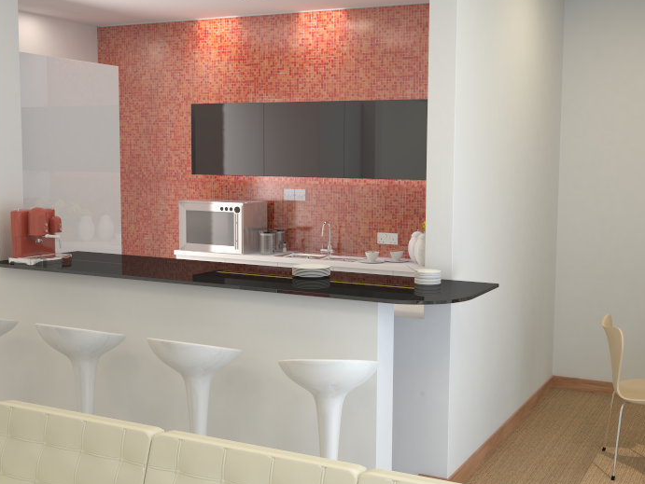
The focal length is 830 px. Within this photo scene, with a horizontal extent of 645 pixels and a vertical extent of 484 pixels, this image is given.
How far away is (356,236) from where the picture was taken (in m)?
7.49

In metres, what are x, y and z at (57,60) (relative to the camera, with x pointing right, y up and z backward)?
(-1.79, 1.23, -5.72)

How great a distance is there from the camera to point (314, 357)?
417cm

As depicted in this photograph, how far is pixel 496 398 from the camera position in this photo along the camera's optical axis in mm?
5310

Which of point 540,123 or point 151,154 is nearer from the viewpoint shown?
point 540,123

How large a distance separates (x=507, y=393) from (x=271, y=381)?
1.97m

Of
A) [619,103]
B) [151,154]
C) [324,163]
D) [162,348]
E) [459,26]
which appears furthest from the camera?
[151,154]

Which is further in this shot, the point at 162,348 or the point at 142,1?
the point at 142,1

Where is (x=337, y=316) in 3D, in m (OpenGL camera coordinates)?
(0.08, -0.37, -4.09)

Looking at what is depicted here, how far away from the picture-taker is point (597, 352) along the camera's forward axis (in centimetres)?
652

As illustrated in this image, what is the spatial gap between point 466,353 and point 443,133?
128cm

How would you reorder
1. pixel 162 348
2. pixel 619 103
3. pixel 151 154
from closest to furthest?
pixel 162 348 → pixel 619 103 → pixel 151 154

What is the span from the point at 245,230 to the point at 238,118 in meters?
1.02

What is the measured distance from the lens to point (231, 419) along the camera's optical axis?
446 cm

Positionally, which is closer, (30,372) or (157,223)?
(30,372)

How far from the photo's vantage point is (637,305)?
6.34m

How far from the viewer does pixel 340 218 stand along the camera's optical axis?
24.8 feet

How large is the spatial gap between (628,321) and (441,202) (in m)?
2.77

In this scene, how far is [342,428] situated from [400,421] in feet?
2.12

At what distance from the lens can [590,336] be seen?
6541mm

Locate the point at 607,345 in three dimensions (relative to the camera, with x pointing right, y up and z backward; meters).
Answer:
(2.28, -0.83, -6.48)

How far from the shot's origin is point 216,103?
8.11m

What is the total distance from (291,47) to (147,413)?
13.4 feet
